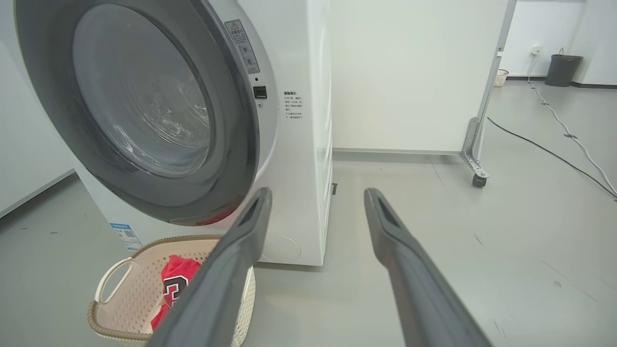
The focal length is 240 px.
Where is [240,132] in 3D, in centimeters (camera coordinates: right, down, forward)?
(-9.6, -8.4, 34.6)

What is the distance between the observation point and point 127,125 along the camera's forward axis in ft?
1.611

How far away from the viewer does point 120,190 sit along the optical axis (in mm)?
490

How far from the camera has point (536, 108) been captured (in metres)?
1.675

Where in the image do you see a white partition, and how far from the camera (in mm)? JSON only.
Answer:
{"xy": [409, 72], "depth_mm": 853}

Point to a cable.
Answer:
(544,149)

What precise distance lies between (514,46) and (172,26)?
341.4 centimetres

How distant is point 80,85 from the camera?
427mm

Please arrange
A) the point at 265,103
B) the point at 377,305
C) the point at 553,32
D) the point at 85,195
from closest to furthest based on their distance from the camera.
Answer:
the point at 265,103 < the point at 377,305 < the point at 85,195 < the point at 553,32

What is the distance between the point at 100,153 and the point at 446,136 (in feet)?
3.690

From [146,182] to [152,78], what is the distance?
0.201 m

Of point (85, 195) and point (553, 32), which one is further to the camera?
point (553, 32)

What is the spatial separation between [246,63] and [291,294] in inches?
19.89

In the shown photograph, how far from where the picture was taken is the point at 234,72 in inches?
11.81

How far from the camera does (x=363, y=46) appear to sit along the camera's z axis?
82.8 cm

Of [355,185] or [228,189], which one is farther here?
[355,185]

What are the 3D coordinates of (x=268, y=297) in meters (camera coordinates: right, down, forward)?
(-0.093, 0.264, 0.573)

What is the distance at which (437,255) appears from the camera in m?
0.651

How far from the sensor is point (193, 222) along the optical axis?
1.566 feet
